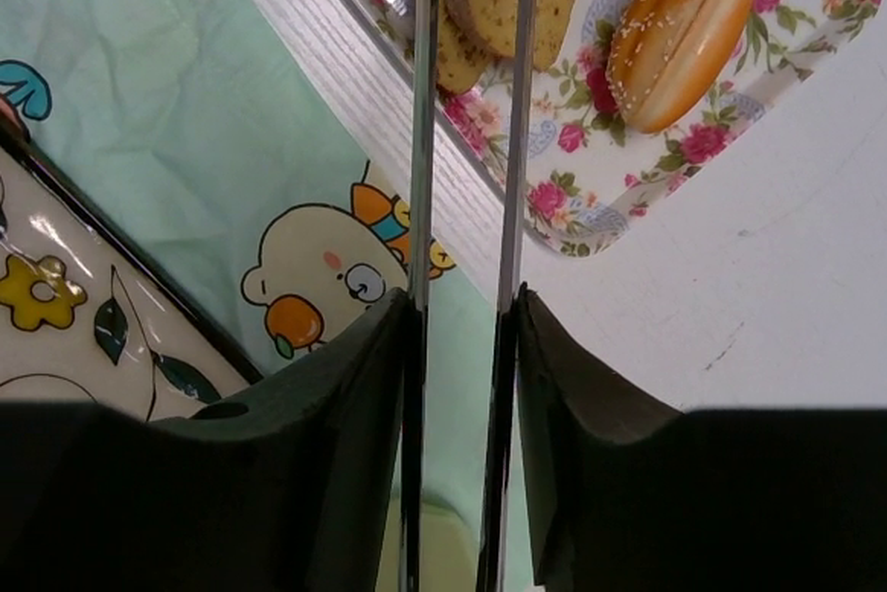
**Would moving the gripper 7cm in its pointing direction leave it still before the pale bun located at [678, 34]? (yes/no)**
Yes

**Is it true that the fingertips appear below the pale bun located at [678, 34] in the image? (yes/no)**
Yes.

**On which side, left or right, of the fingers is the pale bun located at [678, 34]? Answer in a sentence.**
To line up with the pale bun located at [678, 34], the gripper must shift right.

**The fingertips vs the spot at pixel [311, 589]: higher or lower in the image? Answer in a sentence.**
In the image, the fingertips appear higher than the spot at pixel [311, 589].

